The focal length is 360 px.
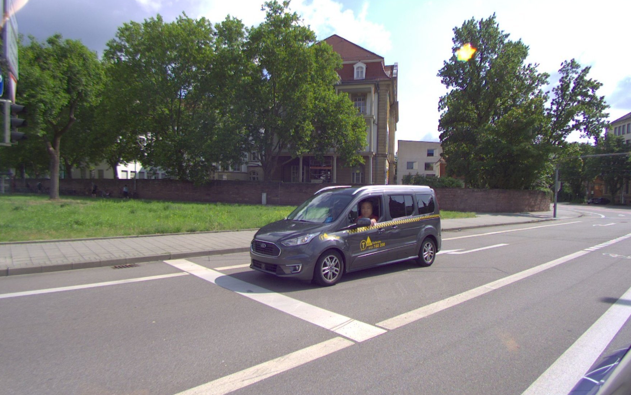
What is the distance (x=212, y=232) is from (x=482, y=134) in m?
38.1

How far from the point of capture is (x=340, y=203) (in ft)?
26.6

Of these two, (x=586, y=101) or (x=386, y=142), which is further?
(x=386, y=142)

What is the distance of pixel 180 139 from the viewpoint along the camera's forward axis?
40504 millimetres

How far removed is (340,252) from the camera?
6.59m

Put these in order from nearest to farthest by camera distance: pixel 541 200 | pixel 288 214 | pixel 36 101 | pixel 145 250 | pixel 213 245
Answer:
pixel 288 214 → pixel 145 250 → pixel 213 245 → pixel 36 101 → pixel 541 200

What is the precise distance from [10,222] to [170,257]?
23.3 feet

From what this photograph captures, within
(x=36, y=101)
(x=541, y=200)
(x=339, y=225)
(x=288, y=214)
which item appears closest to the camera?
(x=339, y=225)

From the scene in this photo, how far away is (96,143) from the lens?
3886cm

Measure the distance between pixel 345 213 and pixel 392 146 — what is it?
51244 millimetres

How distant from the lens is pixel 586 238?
14.3m

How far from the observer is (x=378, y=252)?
7018 mm

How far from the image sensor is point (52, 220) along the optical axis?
12222 mm

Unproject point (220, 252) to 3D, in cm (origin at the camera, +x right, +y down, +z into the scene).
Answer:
(-252, 141, 947)

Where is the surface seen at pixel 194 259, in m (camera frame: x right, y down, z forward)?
(-2.87, 1.41, 8.41)

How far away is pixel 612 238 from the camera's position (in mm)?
14849

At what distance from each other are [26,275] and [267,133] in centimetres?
3259

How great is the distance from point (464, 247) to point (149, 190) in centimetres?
3858

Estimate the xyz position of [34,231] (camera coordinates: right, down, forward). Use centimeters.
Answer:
(-810, 96, 1014)

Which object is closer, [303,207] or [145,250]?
[303,207]

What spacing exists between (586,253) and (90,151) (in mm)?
42991

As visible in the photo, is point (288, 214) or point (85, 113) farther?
point (85, 113)

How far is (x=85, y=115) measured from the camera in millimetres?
37722
